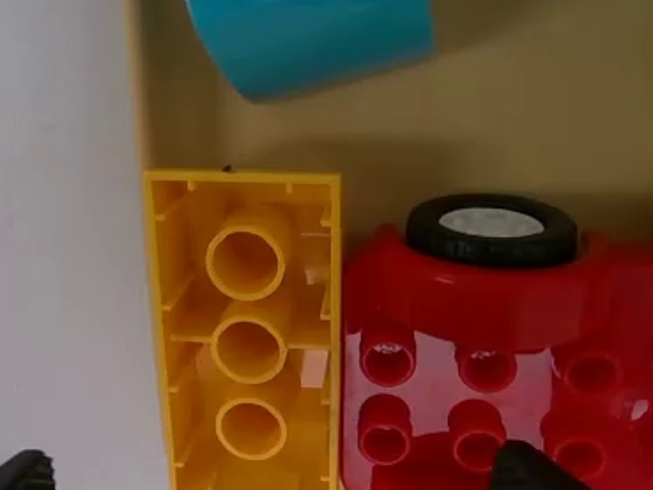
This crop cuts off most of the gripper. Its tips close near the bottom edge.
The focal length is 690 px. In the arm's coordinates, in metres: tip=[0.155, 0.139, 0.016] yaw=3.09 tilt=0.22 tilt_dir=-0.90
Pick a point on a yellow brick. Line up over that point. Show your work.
Yellow brick: pixel (252, 397)
Where the gripper would land: (299, 371)
Error right in the picture ~ -0.008 m
Error up in the picture ~ -0.003 m
Picture right, in the arm's axes = (cos(yaw), sin(yaw)) = (cos(3.09), sin(3.09)) = (-0.999, 0.052)
Picture up, in the arm's axes = (-sin(yaw), cos(yaw)) = (-0.052, -0.999)
Move = error right * picture right + error up * picture up = -0.008 * (-0.999, 0.052) + (-0.003) * (-0.052, -0.999) = (0.008, 0.003) m
Goal = tip + move = (0.155, 0.139) + (0.008, 0.003) = (0.163, 0.142) m
Distance to move = sqrt(0.008**2 + 0.003**2) = 0.009 m
Lined up already (within 0.02 m)? 0.009 < 0.02, so yes
